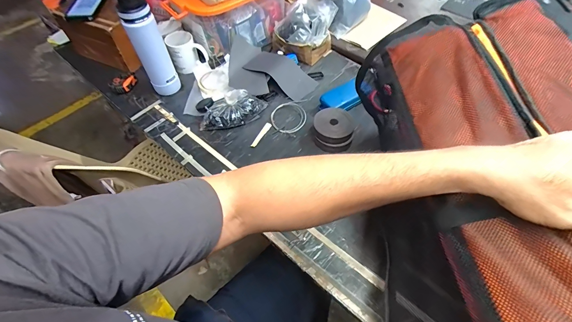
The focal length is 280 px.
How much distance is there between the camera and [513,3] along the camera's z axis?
17.20 inches

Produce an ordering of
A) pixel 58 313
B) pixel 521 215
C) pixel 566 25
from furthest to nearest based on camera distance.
pixel 566 25, pixel 521 215, pixel 58 313

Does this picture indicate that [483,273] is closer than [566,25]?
Yes

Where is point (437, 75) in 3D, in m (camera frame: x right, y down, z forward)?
(0.214, -0.120, 0.398)

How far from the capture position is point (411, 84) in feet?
1.399

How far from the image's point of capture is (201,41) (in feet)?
2.678

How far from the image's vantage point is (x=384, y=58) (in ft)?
1.631

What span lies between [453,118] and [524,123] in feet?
0.236

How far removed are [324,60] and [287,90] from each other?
206 mm

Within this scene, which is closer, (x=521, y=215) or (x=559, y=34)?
(x=521, y=215)

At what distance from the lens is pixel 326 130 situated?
684 mm

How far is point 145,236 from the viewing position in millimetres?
242

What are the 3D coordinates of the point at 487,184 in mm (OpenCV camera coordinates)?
(180, 21, 252)

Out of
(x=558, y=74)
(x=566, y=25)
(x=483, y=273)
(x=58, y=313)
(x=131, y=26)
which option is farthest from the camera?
(x=566, y=25)

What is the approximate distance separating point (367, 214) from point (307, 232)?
13.2 cm

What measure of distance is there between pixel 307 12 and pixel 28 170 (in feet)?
2.520

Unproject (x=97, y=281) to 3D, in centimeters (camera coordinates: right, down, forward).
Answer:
(-14.4, 9.2, 21.4)

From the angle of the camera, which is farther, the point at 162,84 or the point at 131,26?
the point at 162,84

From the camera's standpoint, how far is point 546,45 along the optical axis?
382 millimetres

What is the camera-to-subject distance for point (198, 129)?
0.749 metres

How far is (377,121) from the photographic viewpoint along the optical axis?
0.575m

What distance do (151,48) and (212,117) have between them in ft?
0.774

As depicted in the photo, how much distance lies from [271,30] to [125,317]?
890 millimetres
